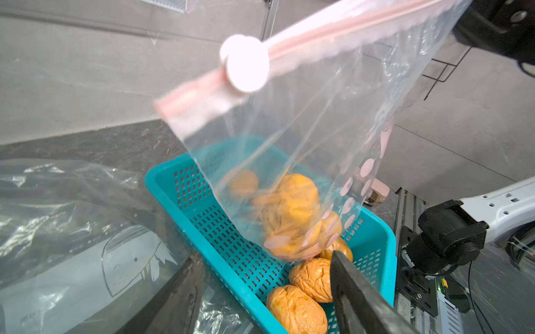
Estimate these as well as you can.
Where does the basket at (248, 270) sit relative to the end effector, in its frame, along all three axes in millimeters? Roughly is fine. Answer in a sentence.

Travel 31 millimeters to the left, 205 millimeters down and 136 millimeters forward.

